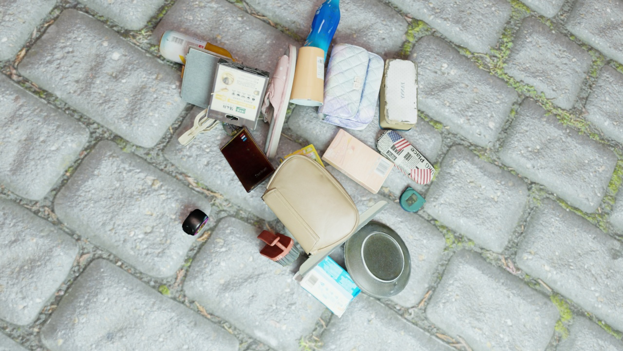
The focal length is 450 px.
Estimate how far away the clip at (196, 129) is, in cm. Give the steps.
Edge pixels: (207, 110), (178, 140)
Physical size across the view ~ 9.5 cm
Size in pixels = sqrt((207 - 178)**2 + (140 - 110)**2) = 42 px
Distance = focal length * physical size / size in pixels = 450 * 9.5 / 42 = 101.8 cm
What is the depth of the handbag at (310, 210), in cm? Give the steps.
Edge pixels: (282, 161), (345, 238)
Physical size across the view ~ 20.8 cm
Size in pixels = sqrt((345 - 282)**2 + (238 - 161)**2) = 99 px
Distance = focal length * physical size / size in pixels = 450 * 20.8 / 99 = 94.5 cm
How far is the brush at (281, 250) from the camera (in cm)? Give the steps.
Edge pixels: (257, 236), (298, 257)
Physical size across the view ~ 9.6 cm
Size in pixels = sqrt((298 - 257)**2 + (257 - 236)**2) = 46 px
Distance = focal length * physical size / size in pixels = 450 * 9.6 / 46 = 93.9 cm
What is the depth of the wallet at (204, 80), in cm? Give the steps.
Edge pixels: (212, 52), (193, 104)
Physical size across the view ~ 12.7 cm
Size in pixels = sqrt((212 - 193)**2 + (104 - 52)**2) = 55 px
Distance = focal length * physical size / size in pixels = 450 * 12.7 / 55 = 103.9 cm
